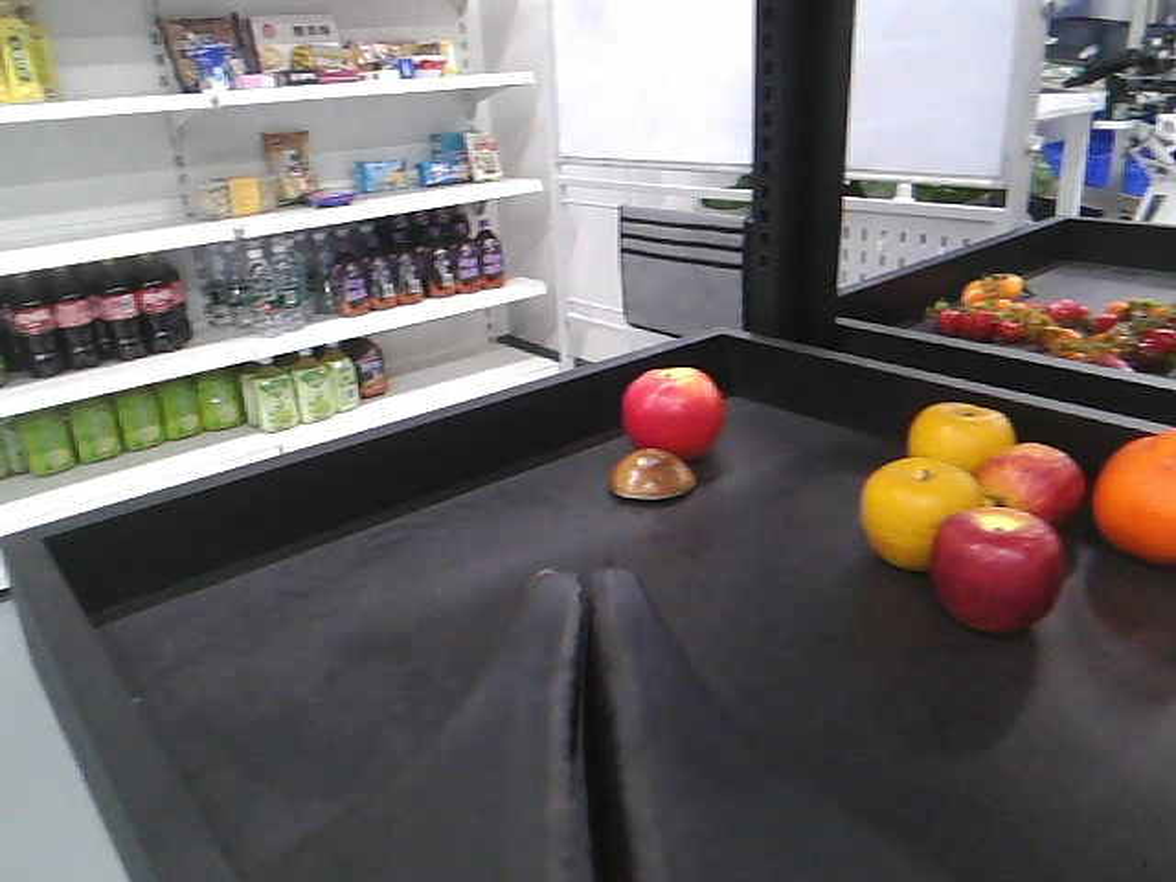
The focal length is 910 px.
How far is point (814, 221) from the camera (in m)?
0.982
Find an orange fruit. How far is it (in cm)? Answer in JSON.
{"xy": [1140, 498], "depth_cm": 63.2}
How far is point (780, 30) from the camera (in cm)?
91.2
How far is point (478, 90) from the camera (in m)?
2.755
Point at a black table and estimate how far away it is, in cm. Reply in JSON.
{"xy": [370, 682], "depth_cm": 57.6}
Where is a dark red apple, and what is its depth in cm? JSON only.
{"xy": [996, 568], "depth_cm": 56.3}
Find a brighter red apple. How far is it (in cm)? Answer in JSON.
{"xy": [675, 410], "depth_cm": 82.4}
